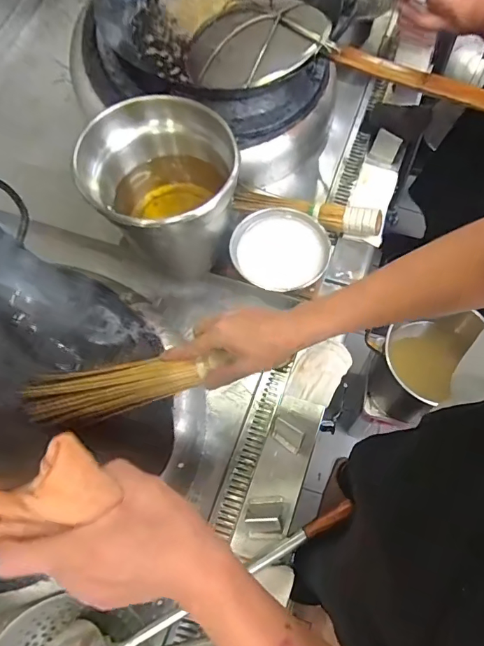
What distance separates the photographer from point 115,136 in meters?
0.737

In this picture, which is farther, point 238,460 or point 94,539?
point 238,460

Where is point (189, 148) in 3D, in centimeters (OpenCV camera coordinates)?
(-7.5, -28.8, 81.3)

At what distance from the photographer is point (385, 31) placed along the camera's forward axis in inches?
45.38

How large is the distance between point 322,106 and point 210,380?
731mm

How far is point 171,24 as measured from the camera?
0.986 meters

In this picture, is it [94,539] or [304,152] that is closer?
[94,539]

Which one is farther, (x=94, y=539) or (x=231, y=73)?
(x=231, y=73)

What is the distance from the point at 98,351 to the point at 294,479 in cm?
35.8

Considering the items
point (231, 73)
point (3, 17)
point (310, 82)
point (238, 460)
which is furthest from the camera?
point (3, 17)

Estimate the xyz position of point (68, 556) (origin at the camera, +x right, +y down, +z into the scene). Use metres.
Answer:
(-0.108, 0.154, 0.289)

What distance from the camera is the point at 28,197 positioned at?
0.986m

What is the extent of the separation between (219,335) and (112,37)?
0.681 meters

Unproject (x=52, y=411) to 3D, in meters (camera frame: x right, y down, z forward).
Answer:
(-0.212, 0.110, 0.543)

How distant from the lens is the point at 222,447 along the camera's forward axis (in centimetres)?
78.0

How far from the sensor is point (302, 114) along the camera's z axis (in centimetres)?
93.7

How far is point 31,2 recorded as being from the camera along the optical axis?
1.178 meters

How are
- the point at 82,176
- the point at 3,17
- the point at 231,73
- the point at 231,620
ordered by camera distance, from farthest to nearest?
the point at 3,17
the point at 231,73
the point at 82,176
the point at 231,620

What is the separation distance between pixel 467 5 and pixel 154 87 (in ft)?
1.962

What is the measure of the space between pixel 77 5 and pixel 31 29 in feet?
0.409

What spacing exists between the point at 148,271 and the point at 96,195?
0.736 feet

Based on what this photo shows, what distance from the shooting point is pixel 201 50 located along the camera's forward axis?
2.882ft

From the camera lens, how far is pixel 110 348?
27.68 inches
